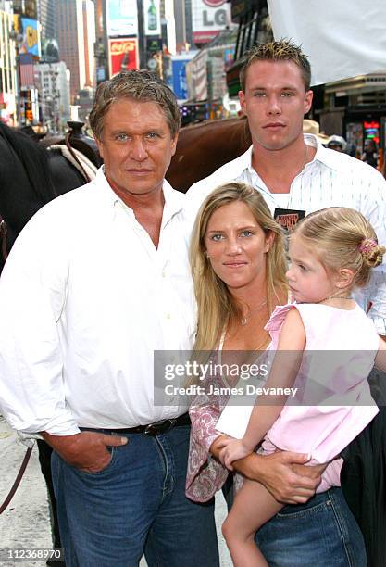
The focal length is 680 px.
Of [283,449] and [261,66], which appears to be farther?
[261,66]

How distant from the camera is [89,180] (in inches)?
182

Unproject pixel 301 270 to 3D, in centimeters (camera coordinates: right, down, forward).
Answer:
(33, -4, 207)

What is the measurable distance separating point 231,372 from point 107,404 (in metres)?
0.42

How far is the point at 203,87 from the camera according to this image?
205 ft

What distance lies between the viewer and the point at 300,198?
312 cm

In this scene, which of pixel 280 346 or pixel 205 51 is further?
pixel 205 51

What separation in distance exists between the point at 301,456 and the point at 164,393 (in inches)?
21.4

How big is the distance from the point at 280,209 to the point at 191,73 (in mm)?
71303

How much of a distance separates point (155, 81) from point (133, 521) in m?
1.49

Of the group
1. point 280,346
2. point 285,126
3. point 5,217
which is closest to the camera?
point 280,346

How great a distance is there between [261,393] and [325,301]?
34cm

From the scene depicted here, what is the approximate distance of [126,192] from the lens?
2.41 meters

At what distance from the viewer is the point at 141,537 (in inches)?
92.7

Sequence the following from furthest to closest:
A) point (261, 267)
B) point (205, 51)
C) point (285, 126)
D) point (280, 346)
point (205, 51)
point (285, 126)
point (261, 267)
point (280, 346)

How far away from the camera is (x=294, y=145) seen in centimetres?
317

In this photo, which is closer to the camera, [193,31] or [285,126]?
[285,126]

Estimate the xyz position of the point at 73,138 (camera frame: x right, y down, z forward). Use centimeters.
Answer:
(-96, -117, 552)

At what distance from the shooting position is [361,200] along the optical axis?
307cm

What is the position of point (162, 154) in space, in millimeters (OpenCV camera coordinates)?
(-106, -447, 2369)

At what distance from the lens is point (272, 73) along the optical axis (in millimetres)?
3117

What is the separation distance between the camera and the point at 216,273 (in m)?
2.39

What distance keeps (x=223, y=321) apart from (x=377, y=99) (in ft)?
66.4
